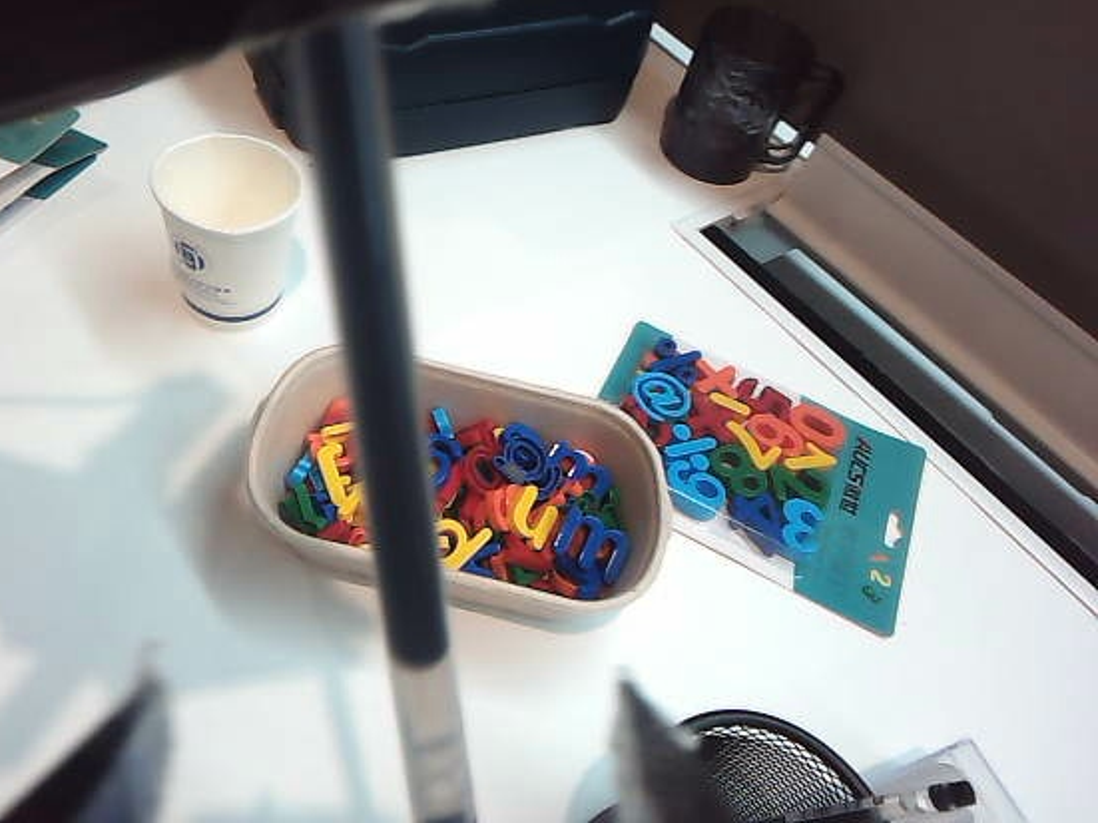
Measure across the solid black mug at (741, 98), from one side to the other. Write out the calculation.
Actual size ≈ 10.6 cm
Edge pixels: (688, 72), (814, 135)
Size in pixels = √((814 - 688)² + (135 - 72)²) = 141 px
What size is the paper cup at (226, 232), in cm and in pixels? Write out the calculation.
Actual size ≈ 9.8 cm
Edge pixels: (226, 134), (226, 321)
Size in pixels = 321 - 134 = 187 px
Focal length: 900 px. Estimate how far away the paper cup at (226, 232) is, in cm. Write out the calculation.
Depth = focal length · actual size / size in pixels = 900 · 9.8 / 187 = 47.2 cm
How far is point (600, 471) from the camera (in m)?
0.44
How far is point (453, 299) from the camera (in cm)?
54.3
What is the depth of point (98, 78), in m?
0.07
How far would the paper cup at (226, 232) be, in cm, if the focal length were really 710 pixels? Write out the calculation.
Depth = focal length · actual size / size in pixels = 710 · 9.8 / 187 = 37.2 cm
